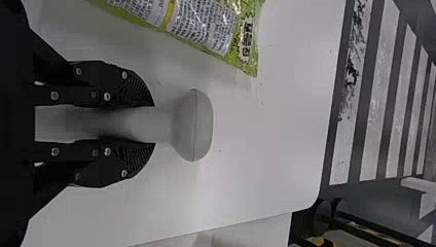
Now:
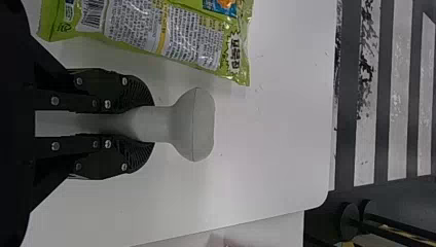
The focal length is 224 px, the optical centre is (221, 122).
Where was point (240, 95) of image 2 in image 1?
[245, 86]
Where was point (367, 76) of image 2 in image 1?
[352, 80]
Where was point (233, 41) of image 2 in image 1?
[247, 25]
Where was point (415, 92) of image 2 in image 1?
[392, 99]
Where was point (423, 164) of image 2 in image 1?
[391, 167]
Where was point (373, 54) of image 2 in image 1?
[360, 58]
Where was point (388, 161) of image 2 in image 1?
[361, 162]
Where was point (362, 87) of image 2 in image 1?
[346, 90]
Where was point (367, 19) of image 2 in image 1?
[357, 23]
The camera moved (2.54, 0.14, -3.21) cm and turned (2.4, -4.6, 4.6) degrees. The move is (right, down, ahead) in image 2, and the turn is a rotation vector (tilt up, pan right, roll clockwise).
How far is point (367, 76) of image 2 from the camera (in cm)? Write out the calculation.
Match in image 1: (352, 80)
Lens distortion: small
Without the rotation = (352, 80) rotated by (-2.4, 4.6, -4.6) degrees = (372, 76)
Shift in x = 372 - 367 = 5 px, too small to triangulate
Depth ≈ 216.4 cm
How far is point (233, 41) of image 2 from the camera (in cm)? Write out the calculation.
Match in image 1: (247, 25)
Lens distortion: small
Without the rotation = (247, 25) rotated by (-2.4, 4.6, -4.6) degrees = (257, 32)
Shift in x = 257 - 233 = 24 px
Pixels from centre = 257 - 221 = 36 px
Depth = (focal length * move right - pixels from centre * move ahead) / shift = (224 * 2.54 - 36 * (-3.21)) / 24 = (568.96 - (-115.56)) / 24 = 684.52 / 24 = 28.5 cm
